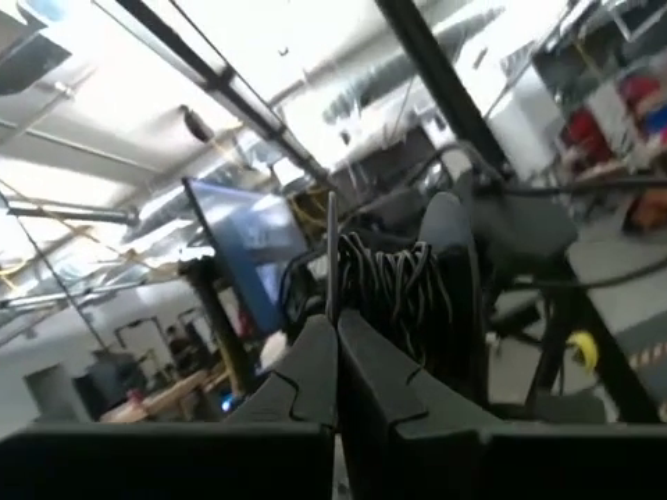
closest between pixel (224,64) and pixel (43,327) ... Pixel (224,64).
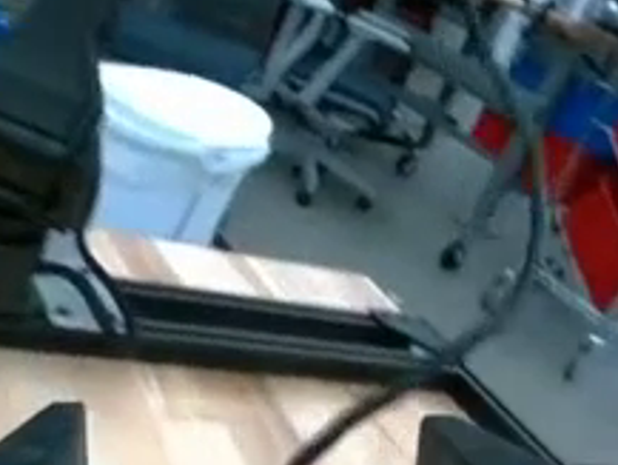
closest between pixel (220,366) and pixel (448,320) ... Pixel (220,366).
